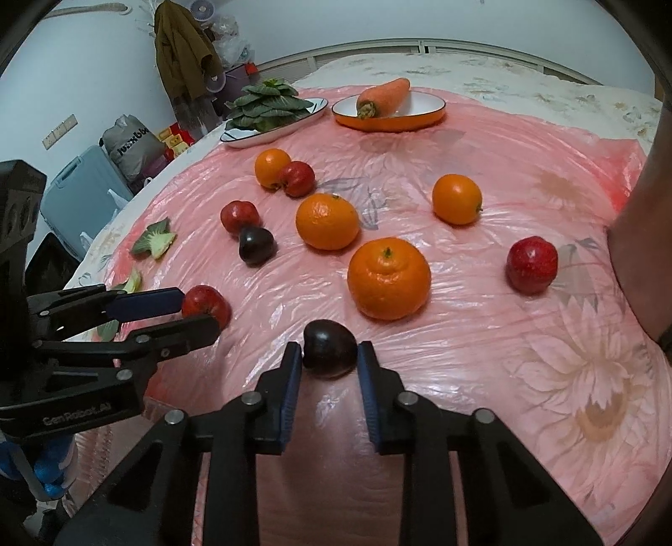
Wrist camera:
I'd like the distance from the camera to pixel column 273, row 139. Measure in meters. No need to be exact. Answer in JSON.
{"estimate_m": 0.32}
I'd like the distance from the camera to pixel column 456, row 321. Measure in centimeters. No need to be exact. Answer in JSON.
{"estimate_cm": 12}
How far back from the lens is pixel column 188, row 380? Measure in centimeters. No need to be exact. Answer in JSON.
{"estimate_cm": 14}
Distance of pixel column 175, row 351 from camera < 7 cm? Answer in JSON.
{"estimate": false}
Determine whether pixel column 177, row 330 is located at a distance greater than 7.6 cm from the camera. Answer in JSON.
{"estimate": true}
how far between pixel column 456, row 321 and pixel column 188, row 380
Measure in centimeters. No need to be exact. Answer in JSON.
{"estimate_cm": 16}
